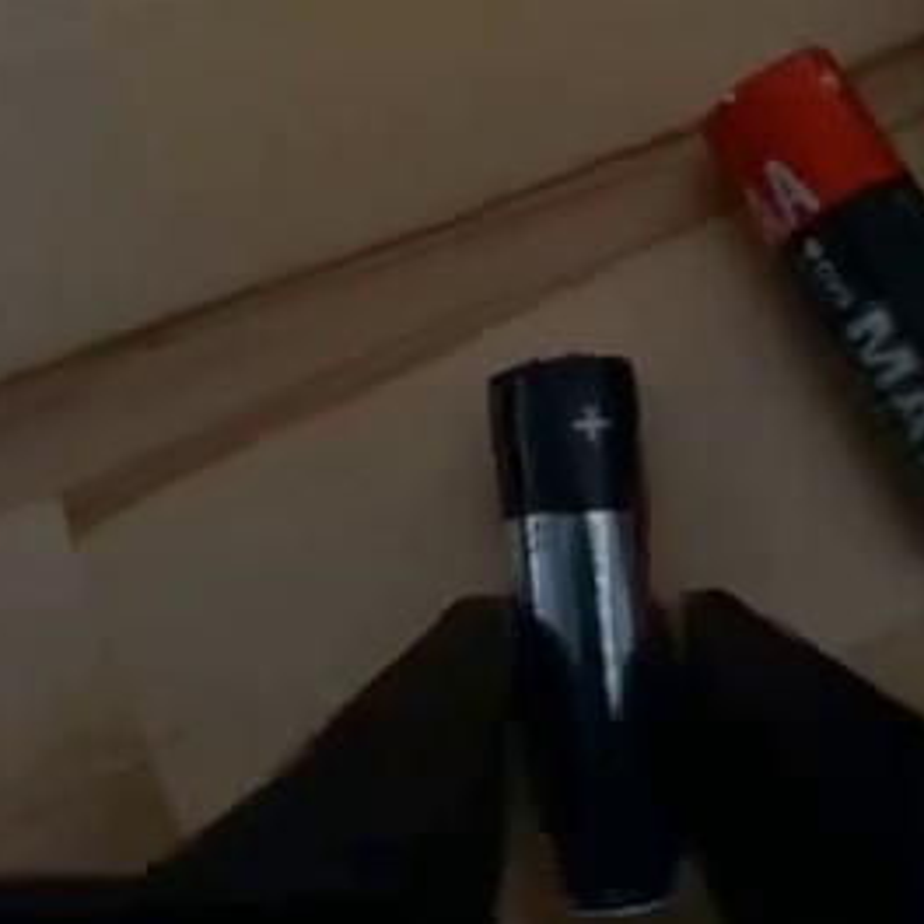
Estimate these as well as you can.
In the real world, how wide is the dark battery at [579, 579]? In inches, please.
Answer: Roughly 0.5 in.
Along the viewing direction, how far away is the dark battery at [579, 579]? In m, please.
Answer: Depth: 0.095 m.
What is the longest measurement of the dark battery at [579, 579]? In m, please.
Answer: around 0.046 m
